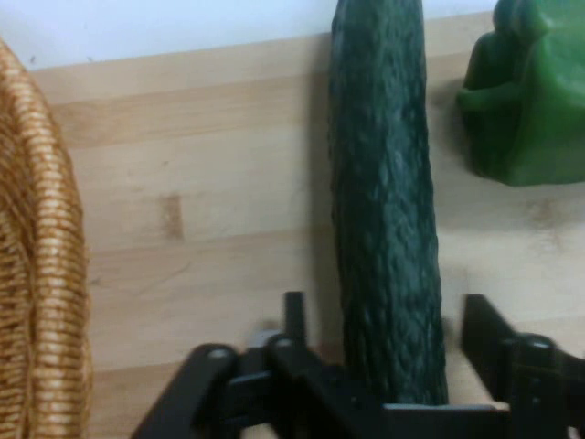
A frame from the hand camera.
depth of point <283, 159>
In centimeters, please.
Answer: 22.8 cm
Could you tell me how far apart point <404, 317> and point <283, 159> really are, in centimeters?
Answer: 8.8 cm
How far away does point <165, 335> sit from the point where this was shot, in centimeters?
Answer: 20.8 cm
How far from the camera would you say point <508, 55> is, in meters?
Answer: 0.193 m
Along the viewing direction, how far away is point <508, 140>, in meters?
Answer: 0.193 m
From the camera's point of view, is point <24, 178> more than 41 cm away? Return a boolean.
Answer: false
